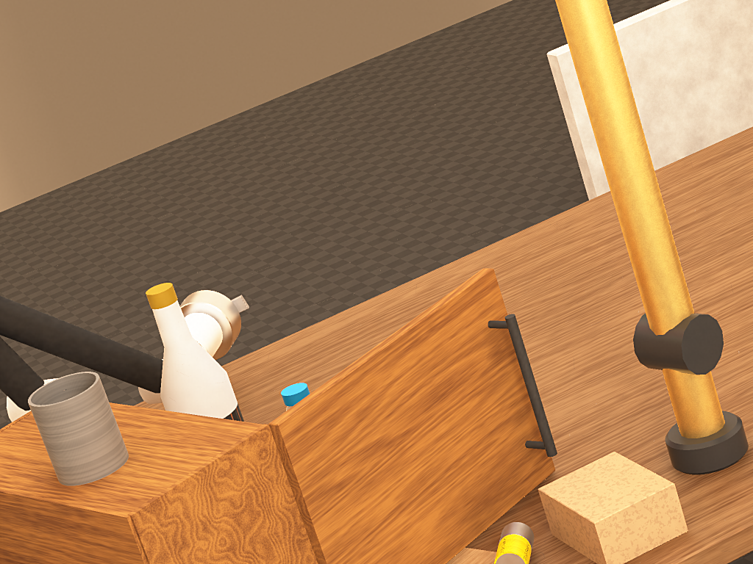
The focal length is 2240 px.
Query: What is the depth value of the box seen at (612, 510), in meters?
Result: In camera coordinates, the box seen at (612, 510) has a depth of 2.14 m.
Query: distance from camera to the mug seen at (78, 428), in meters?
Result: The depth at the mug seen at (78, 428) is 2.07 m.
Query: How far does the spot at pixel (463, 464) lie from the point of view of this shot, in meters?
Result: In camera coordinates, the spot at pixel (463, 464) has a depth of 2.27 m.
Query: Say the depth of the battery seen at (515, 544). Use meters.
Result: Seen from the camera, the battery seen at (515, 544) lies at a depth of 2.18 m.
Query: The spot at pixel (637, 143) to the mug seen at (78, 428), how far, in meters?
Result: A string stretched from the spot at pixel (637, 143) to the mug seen at (78, 428) would measure 0.60 m.
